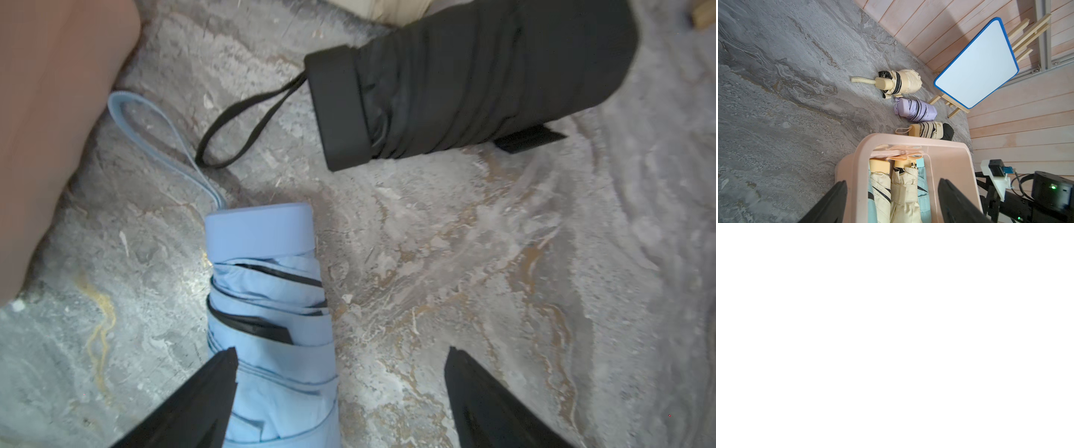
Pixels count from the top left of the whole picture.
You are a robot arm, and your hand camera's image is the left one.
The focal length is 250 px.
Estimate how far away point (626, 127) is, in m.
0.16
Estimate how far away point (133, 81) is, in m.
0.14
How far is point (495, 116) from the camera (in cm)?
12.5
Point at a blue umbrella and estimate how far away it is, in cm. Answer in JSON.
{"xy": [270, 311], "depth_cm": 11.3}
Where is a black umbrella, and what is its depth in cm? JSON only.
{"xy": [484, 77], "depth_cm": 11.8}
